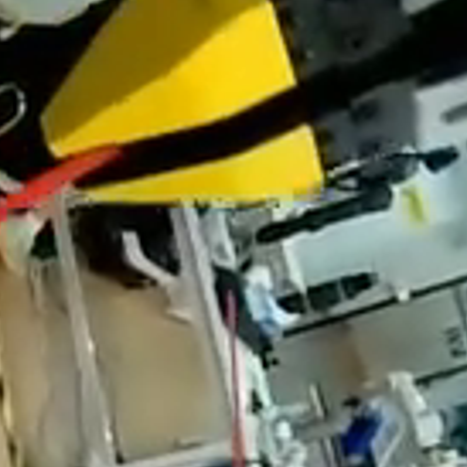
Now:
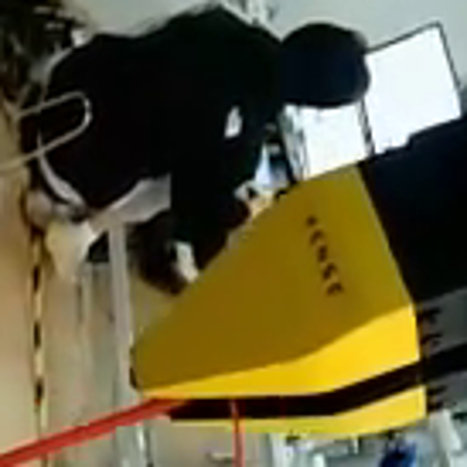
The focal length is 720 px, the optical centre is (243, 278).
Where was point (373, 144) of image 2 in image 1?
hidden
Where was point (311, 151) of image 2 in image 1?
hidden
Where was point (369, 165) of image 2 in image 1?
out of view
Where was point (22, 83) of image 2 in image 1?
out of view
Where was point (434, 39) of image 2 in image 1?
out of view
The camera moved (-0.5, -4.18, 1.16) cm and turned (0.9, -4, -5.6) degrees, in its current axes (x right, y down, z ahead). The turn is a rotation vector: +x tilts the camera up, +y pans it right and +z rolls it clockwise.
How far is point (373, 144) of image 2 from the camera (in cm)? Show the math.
Match in image 1: hidden, so can't triangulate
Depth by eye ≈ 243.7 cm
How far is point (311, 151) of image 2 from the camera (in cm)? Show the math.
Match in image 1: hidden, so can't triangulate
Depth by eye ≈ 250.7 cm
